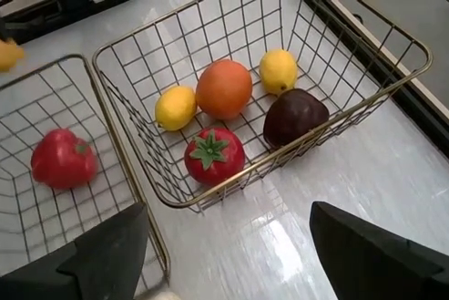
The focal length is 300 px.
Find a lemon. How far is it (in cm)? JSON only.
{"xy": [278, 65], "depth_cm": 39.2}
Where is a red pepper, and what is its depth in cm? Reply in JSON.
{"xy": [64, 163], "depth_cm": 35.1}
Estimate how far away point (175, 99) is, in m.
0.383
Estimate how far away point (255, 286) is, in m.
0.323
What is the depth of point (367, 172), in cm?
35.9
